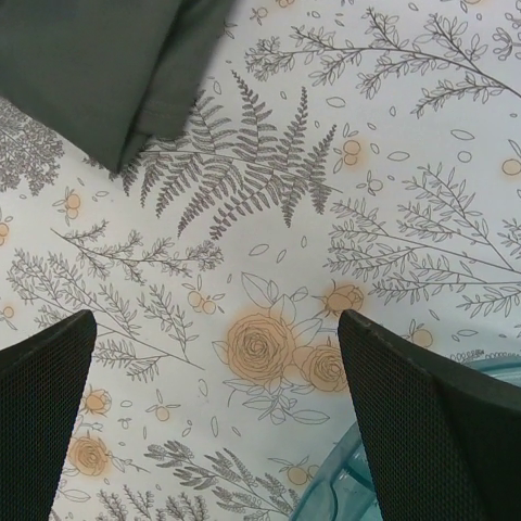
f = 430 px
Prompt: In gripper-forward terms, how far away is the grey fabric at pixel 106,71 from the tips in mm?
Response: 166

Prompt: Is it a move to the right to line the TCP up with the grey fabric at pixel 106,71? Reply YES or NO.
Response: NO

